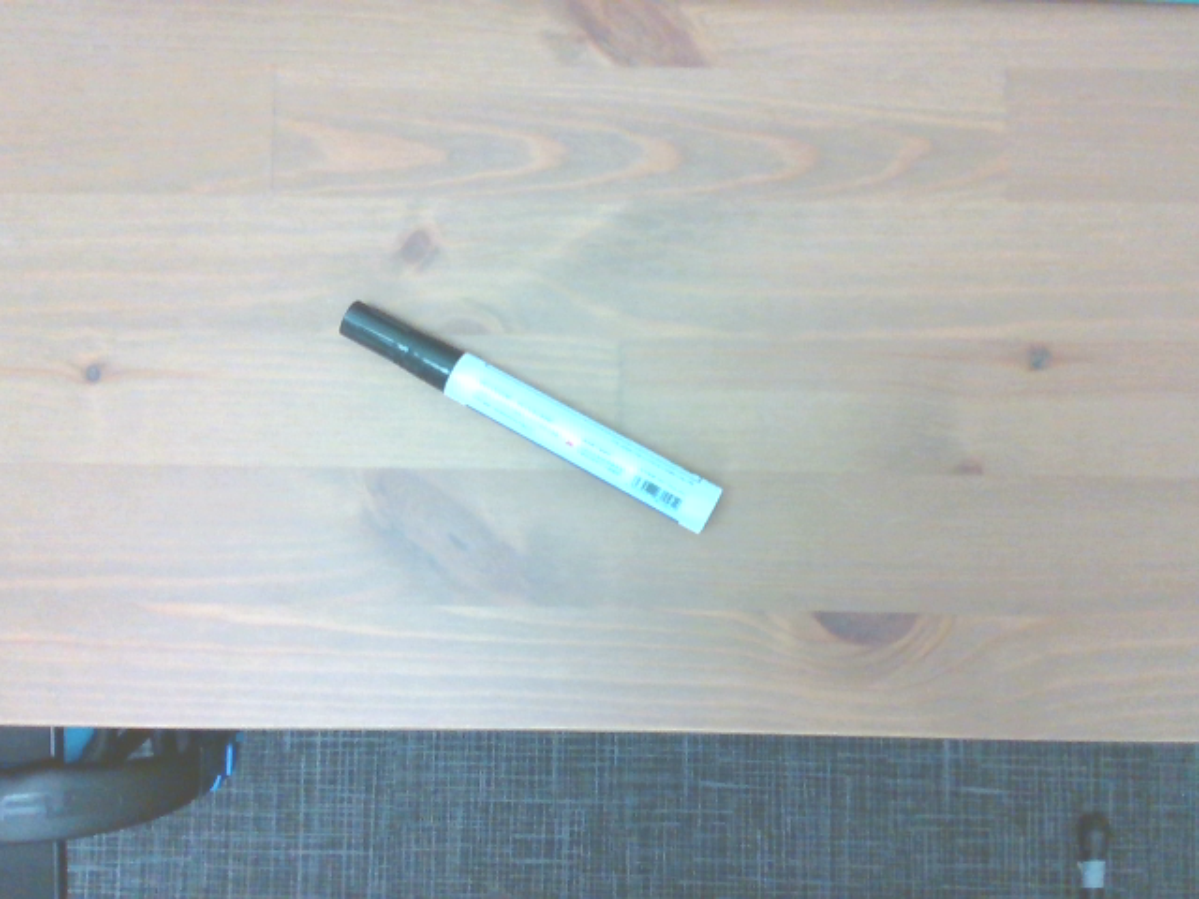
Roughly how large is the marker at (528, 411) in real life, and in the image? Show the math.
Actual size ~ 13.1 cm
Endpoints: (348, 312), (712, 512)
Apparent size = sqrt((712 - 348)**2 + (512 - 312)**2) = 415 px
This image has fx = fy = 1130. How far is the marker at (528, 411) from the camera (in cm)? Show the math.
Depth = focal length * actual size / apparent size = 1130 * 13.1 / 415 = 35.7 cm
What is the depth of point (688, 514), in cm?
35.2
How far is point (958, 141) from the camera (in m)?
0.373
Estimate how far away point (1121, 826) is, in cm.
98.6
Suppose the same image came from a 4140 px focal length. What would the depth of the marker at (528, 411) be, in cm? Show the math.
Depth = focal length * actual size / apparent size = 4140 * 13.1 / 415 = 130.7 cm
